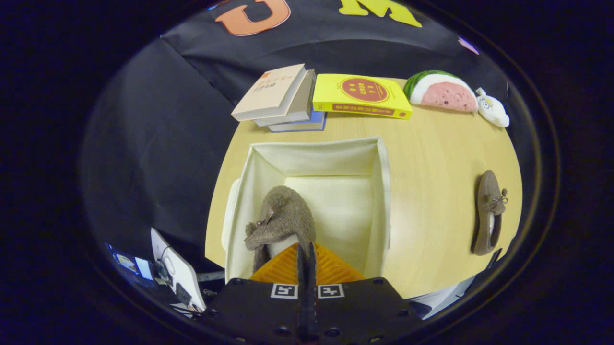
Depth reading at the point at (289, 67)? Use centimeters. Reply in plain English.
The point at (289, 67) is at a depth of 42.7 cm.
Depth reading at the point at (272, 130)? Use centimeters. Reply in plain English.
The point at (272, 130) is at a depth of 44.6 cm.
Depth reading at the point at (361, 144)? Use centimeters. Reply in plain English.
The point at (361, 144) is at a depth of 17.8 cm.
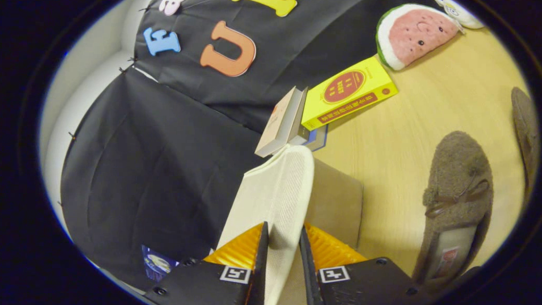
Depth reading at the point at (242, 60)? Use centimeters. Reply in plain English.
The point at (242, 60) is at a depth of 71.7 cm.
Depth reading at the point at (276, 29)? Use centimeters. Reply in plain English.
The point at (276, 29) is at a depth of 51.9 cm.
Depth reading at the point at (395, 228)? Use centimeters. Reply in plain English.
The point at (395, 228) is at a depth of 15.7 cm.
